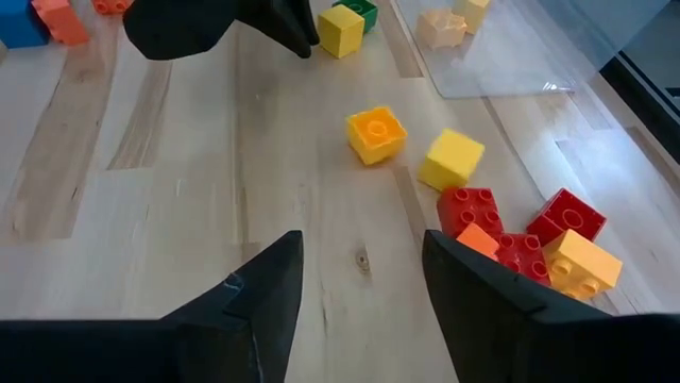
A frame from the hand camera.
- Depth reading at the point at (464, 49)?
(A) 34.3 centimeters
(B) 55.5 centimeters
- A
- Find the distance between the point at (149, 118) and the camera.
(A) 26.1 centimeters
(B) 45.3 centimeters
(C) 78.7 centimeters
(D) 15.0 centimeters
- A
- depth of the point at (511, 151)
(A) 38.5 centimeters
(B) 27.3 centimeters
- B
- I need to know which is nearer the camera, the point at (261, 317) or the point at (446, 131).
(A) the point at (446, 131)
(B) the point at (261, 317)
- B
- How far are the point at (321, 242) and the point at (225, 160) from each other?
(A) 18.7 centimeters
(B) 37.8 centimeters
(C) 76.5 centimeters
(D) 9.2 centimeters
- D
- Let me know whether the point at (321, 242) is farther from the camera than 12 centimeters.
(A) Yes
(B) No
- A
